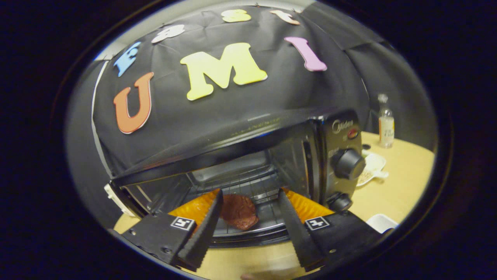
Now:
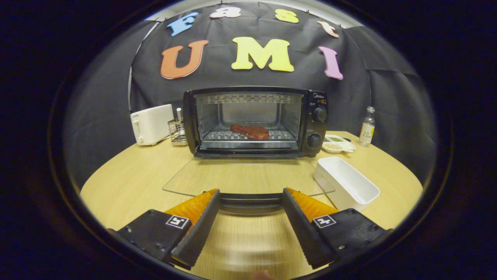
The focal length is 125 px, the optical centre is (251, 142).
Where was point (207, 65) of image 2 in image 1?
[160, 104]
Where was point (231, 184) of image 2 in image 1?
out of view
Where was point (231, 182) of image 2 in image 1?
out of view
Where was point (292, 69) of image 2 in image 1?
[264, 75]
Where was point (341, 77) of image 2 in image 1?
[324, 67]
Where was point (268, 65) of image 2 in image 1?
[232, 80]
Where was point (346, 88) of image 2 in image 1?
[333, 78]
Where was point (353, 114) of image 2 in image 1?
[353, 105]
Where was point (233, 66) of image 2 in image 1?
[189, 96]
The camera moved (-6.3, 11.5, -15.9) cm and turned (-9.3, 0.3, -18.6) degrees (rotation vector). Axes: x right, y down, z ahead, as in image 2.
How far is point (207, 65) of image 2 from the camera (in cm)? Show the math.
Same point in image 1: (160, 104)
Lens distortion: too large to triangulate
Estimated depth ≈ 51.3 cm
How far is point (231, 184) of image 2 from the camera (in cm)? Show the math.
Same point in image 1: out of view, so can't triangulate
Estimated depth ≈ 22.6 cm
